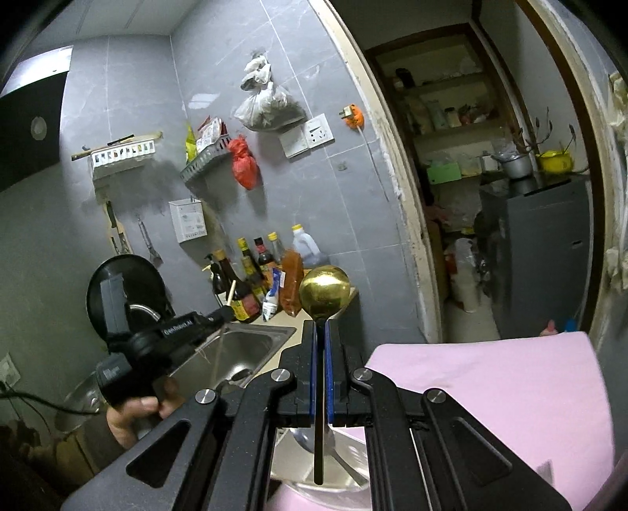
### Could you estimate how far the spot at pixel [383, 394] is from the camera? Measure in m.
approximately 0.068 m

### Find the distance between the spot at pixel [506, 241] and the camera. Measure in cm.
approximately 81.5 cm

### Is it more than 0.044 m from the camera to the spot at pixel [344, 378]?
yes

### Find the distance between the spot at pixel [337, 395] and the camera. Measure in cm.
approximately 7.3 cm

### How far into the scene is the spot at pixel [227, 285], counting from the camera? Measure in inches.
approximately 31.1 in

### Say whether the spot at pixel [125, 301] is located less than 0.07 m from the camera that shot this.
no

